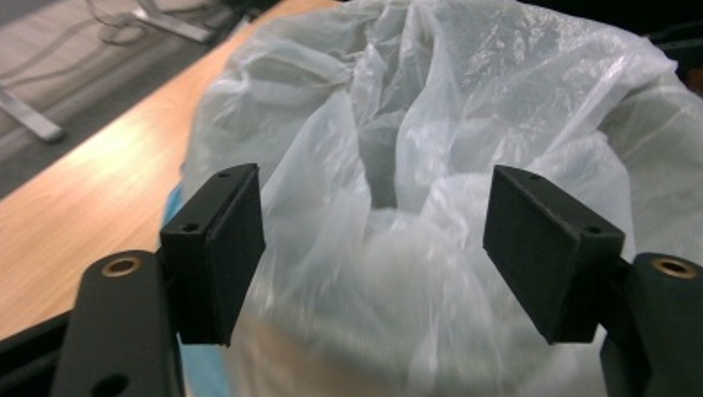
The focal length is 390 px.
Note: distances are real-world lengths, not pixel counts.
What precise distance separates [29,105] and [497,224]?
1.996m

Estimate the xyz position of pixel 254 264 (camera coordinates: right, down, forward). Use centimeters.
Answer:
(-2.6, 1.8, 10.3)

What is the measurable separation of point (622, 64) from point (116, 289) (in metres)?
0.217

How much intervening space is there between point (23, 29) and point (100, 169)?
2.158 metres

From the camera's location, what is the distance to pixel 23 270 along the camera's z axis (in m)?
0.363

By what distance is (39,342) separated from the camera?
0.065 metres

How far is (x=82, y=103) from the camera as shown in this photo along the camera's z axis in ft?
5.044

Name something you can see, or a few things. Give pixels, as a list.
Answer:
- crumpled translucent bag (439,151)

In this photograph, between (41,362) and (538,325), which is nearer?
(41,362)

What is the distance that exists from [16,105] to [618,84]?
1951 mm

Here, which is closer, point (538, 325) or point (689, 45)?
point (538, 325)

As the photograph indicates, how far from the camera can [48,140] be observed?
4.538ft

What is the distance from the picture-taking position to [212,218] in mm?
79

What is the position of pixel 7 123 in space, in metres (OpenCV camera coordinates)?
(-1.316, -0.289, 1.474)

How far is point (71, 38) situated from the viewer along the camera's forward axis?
1.850 m

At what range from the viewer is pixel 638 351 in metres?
0.064

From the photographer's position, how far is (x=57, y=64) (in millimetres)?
1719

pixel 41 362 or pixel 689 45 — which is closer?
pixel 41 362
